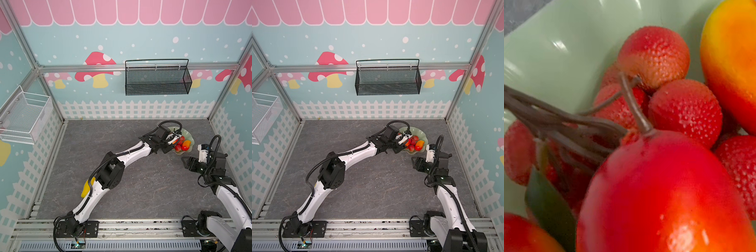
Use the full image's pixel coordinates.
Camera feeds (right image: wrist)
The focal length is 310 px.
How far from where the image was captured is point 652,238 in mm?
74

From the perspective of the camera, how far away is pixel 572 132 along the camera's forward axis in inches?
5.22

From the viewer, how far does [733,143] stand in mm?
142

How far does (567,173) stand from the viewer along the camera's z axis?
0.473 ft

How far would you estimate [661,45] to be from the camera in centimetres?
16.2

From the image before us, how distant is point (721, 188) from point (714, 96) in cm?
8.1

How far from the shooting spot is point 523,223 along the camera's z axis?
13.6cm

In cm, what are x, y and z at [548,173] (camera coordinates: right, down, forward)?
(-3.3, 1.9, 14.2)

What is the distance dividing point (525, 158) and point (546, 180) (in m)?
0.020

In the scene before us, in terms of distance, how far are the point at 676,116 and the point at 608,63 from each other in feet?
0.356

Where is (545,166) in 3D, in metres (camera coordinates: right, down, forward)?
(-0.034, 0.016, 0.142)

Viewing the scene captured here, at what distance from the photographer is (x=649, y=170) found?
80 millimetres

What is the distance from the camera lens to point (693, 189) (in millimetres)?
77

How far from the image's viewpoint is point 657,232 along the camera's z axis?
0.074 metres

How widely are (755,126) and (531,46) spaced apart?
156mm

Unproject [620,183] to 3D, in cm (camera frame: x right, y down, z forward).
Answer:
(-0.2, 1.4, 8.2)

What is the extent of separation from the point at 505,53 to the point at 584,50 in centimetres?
5.1

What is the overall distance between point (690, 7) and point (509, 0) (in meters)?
0.214
